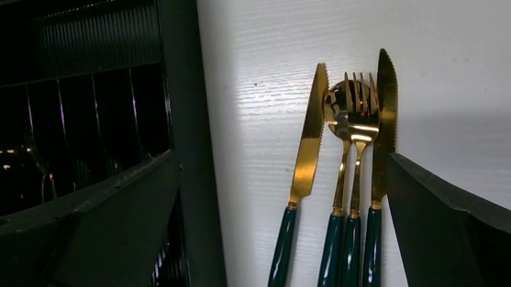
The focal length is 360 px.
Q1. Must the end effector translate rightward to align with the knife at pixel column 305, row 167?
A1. Yes

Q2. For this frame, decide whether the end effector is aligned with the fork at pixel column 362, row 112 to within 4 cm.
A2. No

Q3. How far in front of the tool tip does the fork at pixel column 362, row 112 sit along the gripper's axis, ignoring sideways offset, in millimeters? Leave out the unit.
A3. 84

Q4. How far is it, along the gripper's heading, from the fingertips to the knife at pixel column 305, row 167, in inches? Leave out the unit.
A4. 2.7

